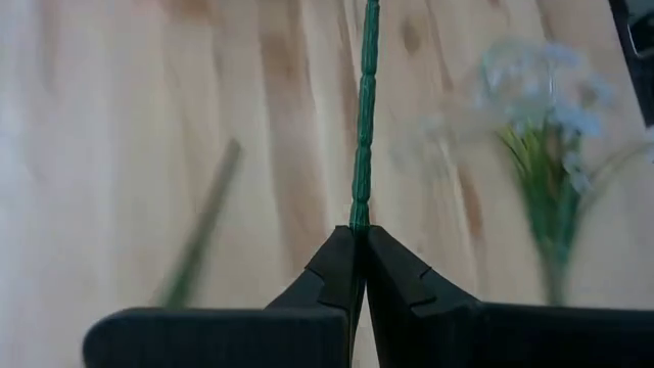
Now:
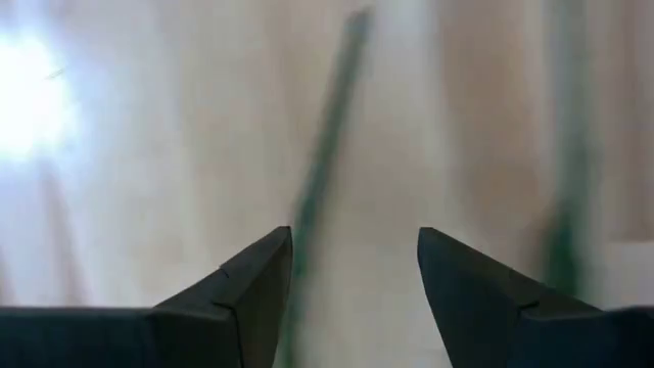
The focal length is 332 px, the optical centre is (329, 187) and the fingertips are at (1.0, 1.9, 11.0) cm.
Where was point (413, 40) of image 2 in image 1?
[264, 169]
